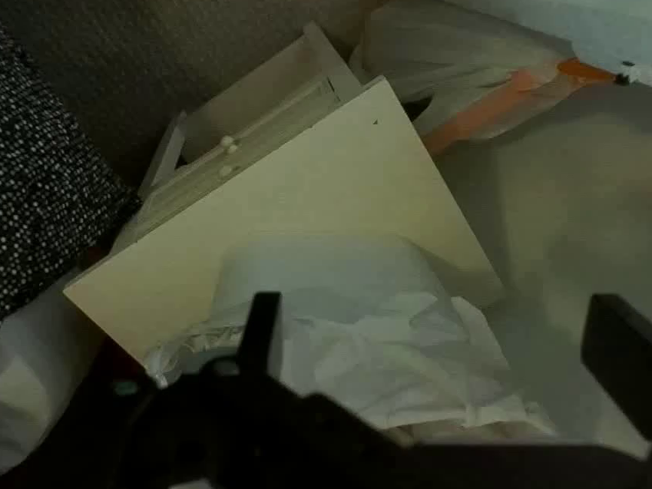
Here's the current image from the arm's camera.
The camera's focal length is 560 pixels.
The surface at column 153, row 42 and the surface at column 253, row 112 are 10 inches apart.
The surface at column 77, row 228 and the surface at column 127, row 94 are 24 inches apart.
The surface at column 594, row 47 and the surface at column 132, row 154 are 39 inches apart.
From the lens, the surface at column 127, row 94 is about 46 inches away.
